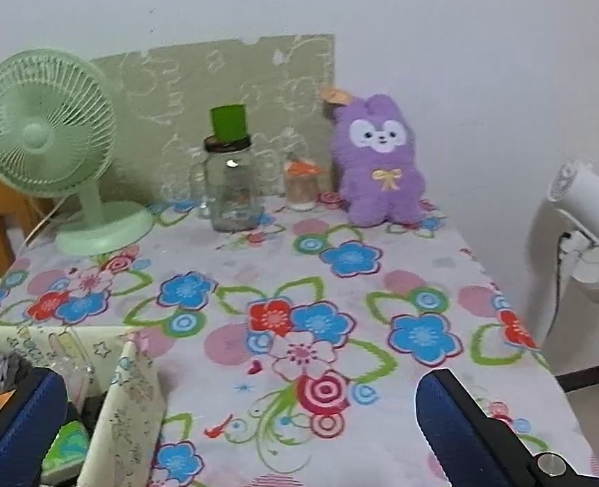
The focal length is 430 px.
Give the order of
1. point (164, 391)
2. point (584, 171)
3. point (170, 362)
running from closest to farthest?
point (164, 391)
point (170, 362)
point (584, 171)

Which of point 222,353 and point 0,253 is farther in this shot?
point 0,253

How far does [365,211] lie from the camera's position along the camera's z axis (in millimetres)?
641

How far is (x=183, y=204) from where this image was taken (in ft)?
2.453

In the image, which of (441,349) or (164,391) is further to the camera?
(441,349)

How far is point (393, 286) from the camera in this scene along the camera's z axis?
20.13 inches

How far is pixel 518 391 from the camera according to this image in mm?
352

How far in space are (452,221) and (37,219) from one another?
82.3 centimetres

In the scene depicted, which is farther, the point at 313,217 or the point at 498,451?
the point at 313,217

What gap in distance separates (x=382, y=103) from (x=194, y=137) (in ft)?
1.079

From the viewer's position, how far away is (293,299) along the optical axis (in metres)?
0.496

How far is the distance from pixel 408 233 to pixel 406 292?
0.151 meters

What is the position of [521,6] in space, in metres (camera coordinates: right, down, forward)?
(0.425, -0.430, 0.625)

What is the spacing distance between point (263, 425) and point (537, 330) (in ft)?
2.963

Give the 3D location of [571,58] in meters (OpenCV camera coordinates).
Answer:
(0.557, -0.364, 0.670)

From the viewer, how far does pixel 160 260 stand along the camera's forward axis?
581 mm

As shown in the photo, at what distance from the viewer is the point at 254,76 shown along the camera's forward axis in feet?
2.225

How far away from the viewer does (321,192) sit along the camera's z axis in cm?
77.6

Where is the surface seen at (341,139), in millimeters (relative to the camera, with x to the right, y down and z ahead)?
(69, -163, 663)

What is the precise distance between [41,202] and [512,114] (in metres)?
0.926

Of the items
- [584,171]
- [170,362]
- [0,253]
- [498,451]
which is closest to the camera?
[498,451]

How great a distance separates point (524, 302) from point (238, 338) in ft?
2.635

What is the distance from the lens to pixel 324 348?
1.387 ft
